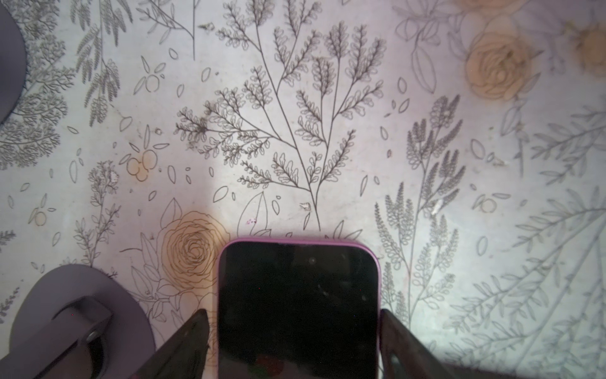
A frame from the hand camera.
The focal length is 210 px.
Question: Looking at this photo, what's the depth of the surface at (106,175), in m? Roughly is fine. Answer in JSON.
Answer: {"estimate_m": 0.11}

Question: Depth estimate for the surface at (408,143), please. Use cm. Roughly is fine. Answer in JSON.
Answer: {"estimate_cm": 10}

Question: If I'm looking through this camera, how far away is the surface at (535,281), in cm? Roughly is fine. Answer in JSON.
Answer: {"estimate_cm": 9}

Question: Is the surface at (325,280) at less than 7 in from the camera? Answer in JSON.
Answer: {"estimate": true}

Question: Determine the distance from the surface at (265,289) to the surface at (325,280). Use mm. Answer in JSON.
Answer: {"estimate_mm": 28}

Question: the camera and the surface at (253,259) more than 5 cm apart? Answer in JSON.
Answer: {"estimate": true}

